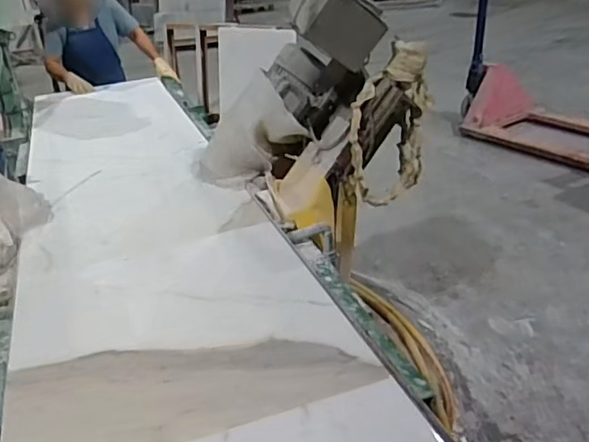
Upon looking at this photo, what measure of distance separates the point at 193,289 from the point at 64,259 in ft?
1.162

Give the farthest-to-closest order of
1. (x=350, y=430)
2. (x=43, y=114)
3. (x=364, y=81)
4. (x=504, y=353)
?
(x=43, y=114), (x=504, y=353), (x=364, y=81), (x=350, y=430)

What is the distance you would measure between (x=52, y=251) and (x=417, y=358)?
1301mm

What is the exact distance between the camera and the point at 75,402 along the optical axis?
2.836ft

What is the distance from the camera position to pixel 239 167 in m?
1.624

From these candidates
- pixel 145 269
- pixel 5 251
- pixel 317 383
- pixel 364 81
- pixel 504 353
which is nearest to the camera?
pixel 317 383

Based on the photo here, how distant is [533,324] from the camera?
2122mm

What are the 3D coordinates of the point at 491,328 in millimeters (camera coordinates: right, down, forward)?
(749, 412, 2153)

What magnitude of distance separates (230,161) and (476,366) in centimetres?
113.4

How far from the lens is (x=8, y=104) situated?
2.332m

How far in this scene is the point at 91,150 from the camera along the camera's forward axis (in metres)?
1.946

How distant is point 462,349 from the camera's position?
205.8cm

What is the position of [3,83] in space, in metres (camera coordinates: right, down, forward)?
(-1.199, -0.563, 2.297)

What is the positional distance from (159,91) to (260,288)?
159.5 centimetres

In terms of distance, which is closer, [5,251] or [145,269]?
[145,269]

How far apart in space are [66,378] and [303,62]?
106.3 cm

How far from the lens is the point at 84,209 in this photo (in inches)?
61.19

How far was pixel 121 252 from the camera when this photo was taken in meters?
1.285

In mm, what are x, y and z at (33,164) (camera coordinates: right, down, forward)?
(-888, -191, 1881)

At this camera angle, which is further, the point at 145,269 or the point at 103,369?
the point at 145,269

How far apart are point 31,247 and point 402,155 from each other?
3.398ft

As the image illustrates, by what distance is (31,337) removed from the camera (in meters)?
1.027

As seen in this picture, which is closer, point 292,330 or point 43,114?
point 292,330
